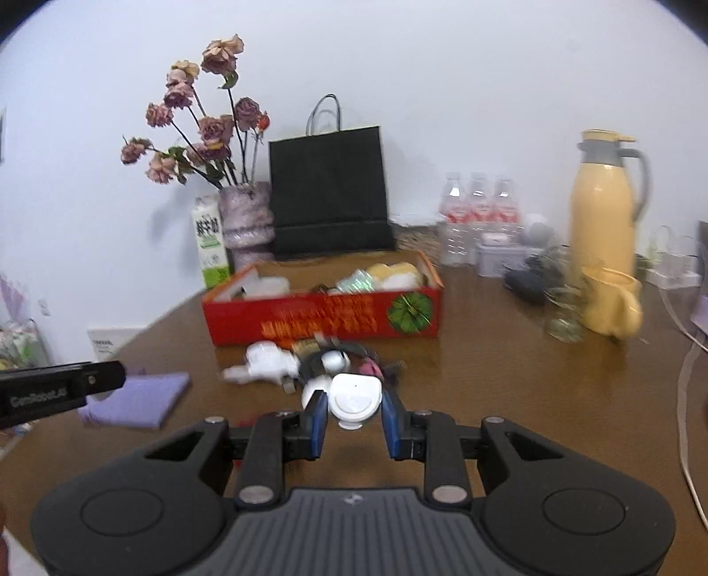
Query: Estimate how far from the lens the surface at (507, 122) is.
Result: Its depth is about 62.3 cm.
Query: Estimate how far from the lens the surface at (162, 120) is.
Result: Its depth is about 54.1 cm.
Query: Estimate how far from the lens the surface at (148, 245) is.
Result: Its depth is about 88.0 cm.
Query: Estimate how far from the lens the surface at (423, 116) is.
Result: Its depth is about 65.3 cm.
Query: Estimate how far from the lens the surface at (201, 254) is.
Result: Its depth is about 75.3 cm.
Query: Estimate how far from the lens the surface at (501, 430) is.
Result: Its depth is about 8.2 cm.
